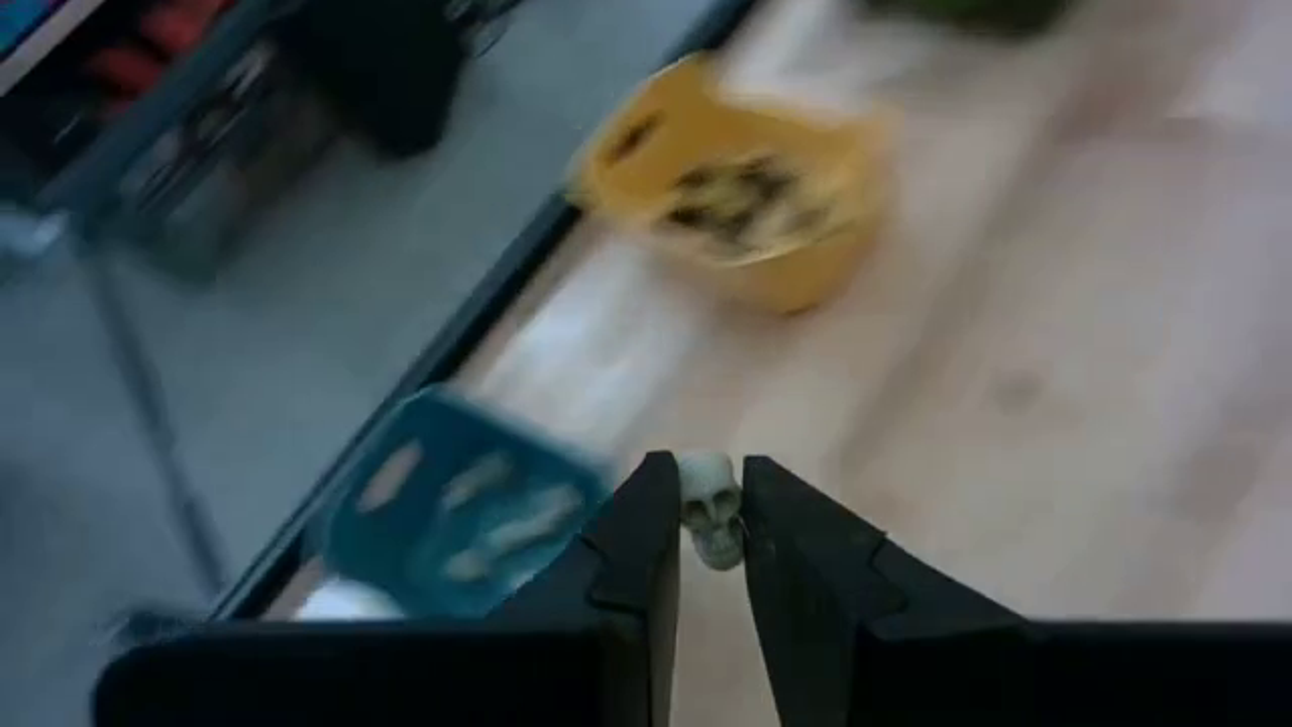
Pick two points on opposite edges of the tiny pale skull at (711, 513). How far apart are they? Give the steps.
Actual size ~ 1.8 cm
Endpoints: (707, 455), (715, 570)
Size in the image = sqrt((715 - 707)**2 + (570 - 455)**2) = 115 px
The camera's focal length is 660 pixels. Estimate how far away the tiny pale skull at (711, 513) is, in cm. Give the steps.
Depth = focal length * actual size / size in the image = 660 * 1.8 / 115 = 10.3 cm
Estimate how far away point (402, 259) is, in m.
2.062
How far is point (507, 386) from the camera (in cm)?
38.5
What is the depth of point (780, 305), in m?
0.315
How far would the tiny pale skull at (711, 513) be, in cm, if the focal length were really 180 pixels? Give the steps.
Depth = focal length * actual size / size in the image = 180 * 1.8 / 115 = 2.8 cm
